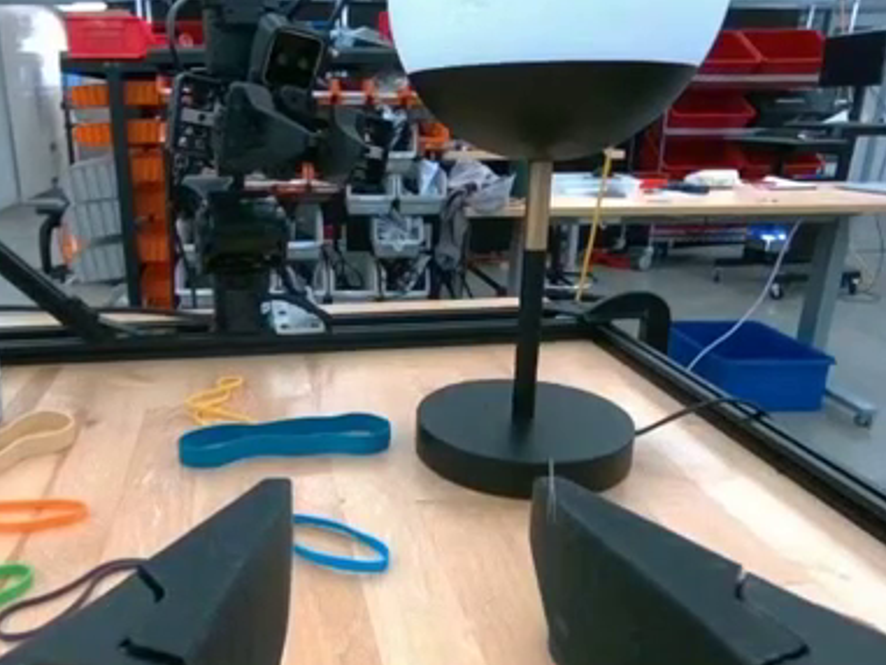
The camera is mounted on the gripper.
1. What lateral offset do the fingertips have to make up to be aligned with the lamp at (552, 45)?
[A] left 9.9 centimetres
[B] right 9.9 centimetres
B
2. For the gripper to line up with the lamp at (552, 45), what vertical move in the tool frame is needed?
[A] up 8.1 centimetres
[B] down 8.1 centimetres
A
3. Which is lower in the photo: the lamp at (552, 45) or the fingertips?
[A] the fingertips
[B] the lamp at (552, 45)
A
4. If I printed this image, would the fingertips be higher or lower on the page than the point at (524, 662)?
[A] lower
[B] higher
B
